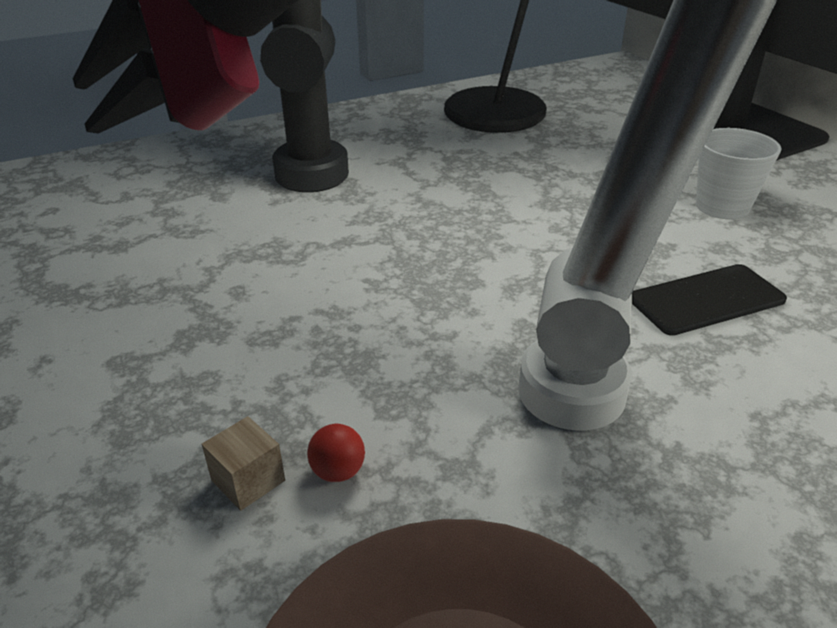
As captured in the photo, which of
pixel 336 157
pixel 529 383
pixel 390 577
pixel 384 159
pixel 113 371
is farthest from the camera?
pixel 384 159

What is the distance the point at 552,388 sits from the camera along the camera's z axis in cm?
55.8

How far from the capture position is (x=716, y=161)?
0.795m

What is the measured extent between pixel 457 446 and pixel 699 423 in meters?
0.194

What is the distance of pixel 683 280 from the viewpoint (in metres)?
0.722

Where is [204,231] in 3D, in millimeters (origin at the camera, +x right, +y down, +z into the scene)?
(-242, -94, 821)

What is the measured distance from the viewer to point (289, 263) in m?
0.766

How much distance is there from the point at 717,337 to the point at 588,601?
32.2 cm

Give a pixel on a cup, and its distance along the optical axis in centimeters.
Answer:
[731,175], 79.4 centimeters

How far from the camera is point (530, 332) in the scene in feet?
2.198

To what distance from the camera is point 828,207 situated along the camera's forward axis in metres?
0.856

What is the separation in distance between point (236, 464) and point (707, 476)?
1.111 ft

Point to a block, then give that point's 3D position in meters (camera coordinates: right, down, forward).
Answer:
(243, 462), at (-0.119, 0.101, 0.495)

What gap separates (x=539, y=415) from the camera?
57.4cm

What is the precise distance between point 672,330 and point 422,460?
27.2 centimetres

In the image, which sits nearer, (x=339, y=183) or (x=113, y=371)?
(x=113, y=371)

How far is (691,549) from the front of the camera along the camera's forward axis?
483mm

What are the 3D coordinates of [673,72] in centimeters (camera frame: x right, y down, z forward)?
(14.5, -13.8, 41.4)

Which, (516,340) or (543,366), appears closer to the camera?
(543,366)
